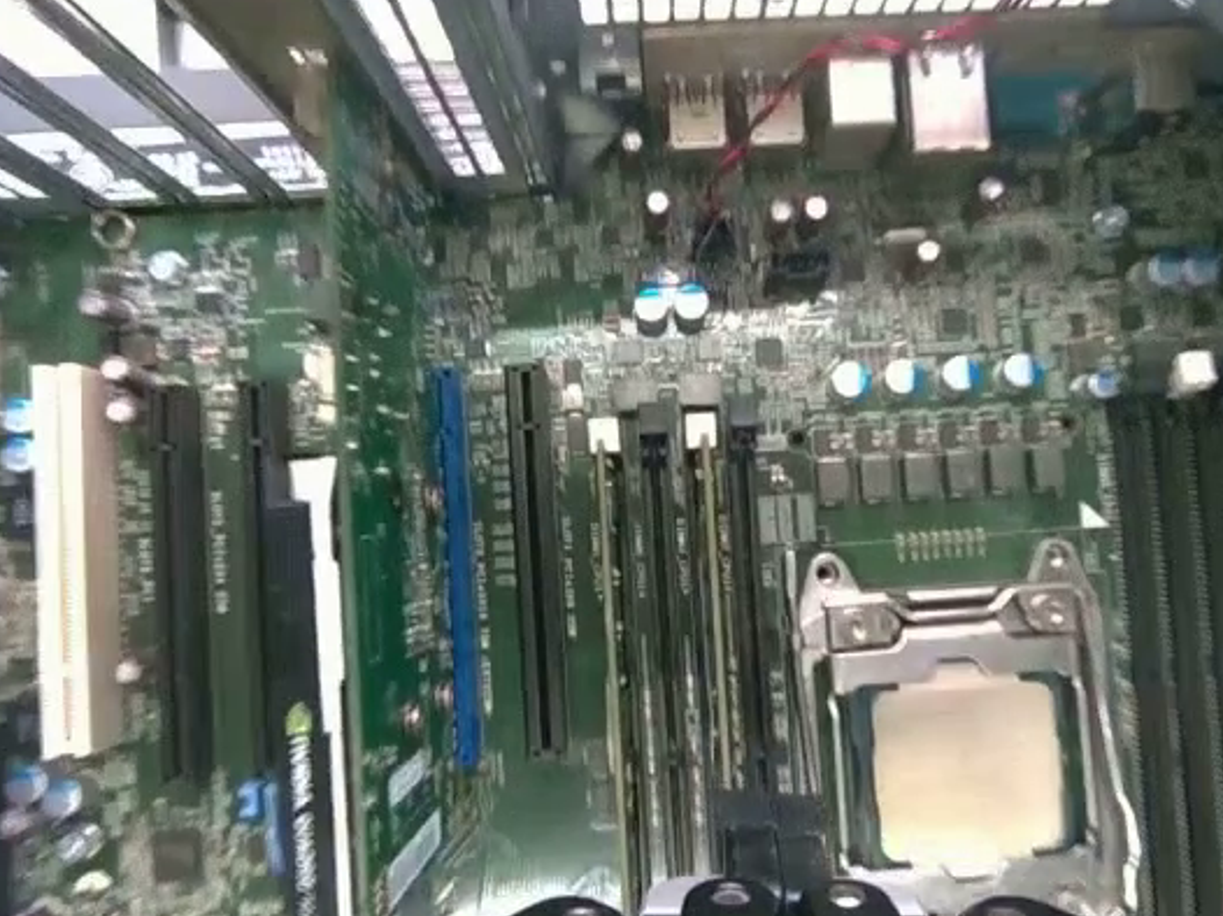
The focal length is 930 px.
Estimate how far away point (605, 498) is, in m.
0.215
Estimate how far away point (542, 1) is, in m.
0.176
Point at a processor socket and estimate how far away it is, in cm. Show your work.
Location: (959, 733)
Edges: (808, 748), (1112, 730)
Size in the image = √((1112 - 808)² + (748 - 730)²) = 305 px
Real size ≈ 7.3 cm
Depth = focal length × real size / size in the image = 930 × 7.3 / 305 = 22.3 cm
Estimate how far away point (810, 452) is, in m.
0.222
